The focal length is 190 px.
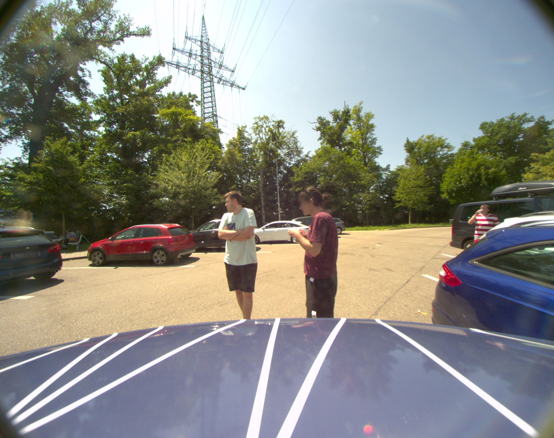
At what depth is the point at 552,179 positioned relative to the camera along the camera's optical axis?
45.8ft

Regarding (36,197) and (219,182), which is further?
(219,182)

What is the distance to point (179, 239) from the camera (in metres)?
7.31

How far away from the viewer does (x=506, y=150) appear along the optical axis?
47.8 m

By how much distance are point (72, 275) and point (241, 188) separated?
1970cm

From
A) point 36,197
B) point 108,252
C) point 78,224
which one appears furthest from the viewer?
point 78,224

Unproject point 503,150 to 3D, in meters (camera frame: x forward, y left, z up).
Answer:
(45.69, -53.00, 16.58)

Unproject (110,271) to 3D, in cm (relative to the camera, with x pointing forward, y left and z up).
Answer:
(687, 593, -178)

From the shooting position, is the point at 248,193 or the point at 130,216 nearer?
the point at 130,216

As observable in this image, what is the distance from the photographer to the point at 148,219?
20.0 meters

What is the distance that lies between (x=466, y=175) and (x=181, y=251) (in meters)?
32.5

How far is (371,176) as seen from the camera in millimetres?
29210

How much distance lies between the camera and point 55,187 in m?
11.1

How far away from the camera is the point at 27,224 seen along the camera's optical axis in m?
17.8

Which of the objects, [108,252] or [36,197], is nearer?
[108,252]

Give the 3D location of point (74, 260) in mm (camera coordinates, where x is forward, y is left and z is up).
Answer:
(8540, 8938, -1721)

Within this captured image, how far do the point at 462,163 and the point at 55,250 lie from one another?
38.5 m

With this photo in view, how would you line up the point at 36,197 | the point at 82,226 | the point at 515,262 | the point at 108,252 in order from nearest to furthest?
the point at 515,262, the point at 108,252, the point at 36,197, the point at 82,226

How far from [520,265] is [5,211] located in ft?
91.8

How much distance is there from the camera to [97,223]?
1911 cm

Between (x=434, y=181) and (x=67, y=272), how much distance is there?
5407cm

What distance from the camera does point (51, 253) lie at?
17.4ft

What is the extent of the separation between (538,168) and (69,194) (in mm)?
32088
